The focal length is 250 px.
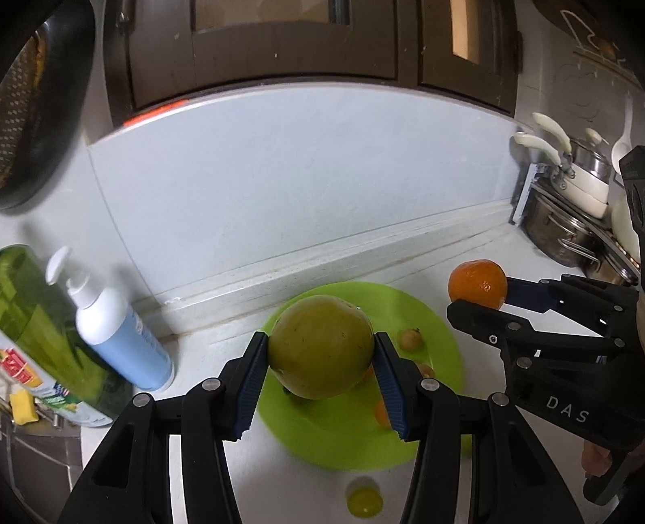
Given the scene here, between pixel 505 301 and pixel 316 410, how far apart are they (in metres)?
0.184

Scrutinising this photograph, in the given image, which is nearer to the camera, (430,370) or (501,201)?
(430,370)

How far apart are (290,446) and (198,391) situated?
148mm

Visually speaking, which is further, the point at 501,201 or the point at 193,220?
the point at 501,201

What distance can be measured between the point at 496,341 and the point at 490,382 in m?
0.181

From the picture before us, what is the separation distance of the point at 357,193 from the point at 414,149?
0.098m

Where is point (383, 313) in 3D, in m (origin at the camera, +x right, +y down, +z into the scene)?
(0.072, 0.061, 0.284)

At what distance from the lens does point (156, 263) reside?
0.223 metres

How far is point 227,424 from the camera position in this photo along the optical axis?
0.059m

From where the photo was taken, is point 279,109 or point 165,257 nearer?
point 279,109

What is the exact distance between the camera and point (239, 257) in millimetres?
268

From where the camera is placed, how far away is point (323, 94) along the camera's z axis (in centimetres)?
19.7

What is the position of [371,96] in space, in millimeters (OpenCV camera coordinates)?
(51, -172, 215)

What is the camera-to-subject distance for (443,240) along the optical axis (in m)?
0.391

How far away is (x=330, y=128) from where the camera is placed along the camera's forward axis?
222 millimetres

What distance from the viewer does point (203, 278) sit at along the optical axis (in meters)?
0.261

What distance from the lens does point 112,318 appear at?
0.472 feet

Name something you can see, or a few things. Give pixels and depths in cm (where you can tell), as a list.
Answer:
- round lime-green plastic plate [441,323]: 25.6 cm
- large yellow-green fruit [321,347]: 9.4 cm
- small yellow fruit [364,502]
- small orange fruit [382,412]
